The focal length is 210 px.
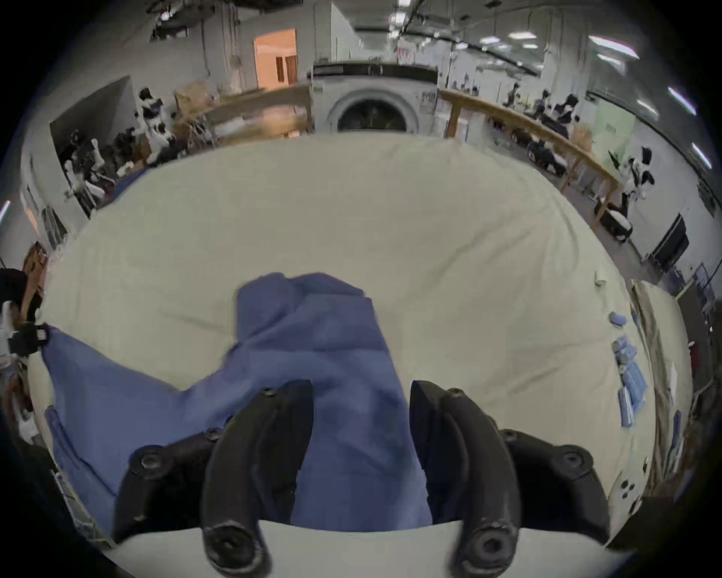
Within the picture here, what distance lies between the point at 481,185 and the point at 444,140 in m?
0.301

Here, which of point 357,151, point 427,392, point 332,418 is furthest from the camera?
point 357,151

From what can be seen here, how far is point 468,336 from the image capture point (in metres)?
0.183

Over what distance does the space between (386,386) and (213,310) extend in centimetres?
18.9

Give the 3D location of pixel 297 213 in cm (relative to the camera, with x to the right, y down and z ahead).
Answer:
(-9.0, -10.7, 28.3)

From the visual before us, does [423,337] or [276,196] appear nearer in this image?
[423,337]

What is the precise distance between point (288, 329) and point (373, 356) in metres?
0.067

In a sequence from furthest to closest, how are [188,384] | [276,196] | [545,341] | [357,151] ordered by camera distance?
[357,151] > [276,196] > [545,341] > [188,384]

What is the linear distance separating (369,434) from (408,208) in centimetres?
28.3

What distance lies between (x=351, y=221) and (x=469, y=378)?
0.228 m

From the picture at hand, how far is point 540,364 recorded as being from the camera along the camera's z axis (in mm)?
164

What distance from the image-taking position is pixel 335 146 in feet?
1.507

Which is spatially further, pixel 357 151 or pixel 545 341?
pixel 357 151

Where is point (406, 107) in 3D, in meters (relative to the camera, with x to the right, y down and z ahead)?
(0.213, -0.854, 0.751)

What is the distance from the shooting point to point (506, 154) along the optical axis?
2.400 m

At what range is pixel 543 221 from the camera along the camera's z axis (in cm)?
31.2

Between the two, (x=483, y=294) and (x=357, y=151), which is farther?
(x=357, y=151)

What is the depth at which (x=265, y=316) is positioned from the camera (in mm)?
155

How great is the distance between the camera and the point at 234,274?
0.220 meters

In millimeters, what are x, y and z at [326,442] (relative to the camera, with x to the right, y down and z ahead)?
(-21, 93, 107)

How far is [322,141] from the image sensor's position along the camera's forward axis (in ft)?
1.620

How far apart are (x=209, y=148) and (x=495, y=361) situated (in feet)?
13.359

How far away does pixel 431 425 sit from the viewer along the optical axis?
69mm
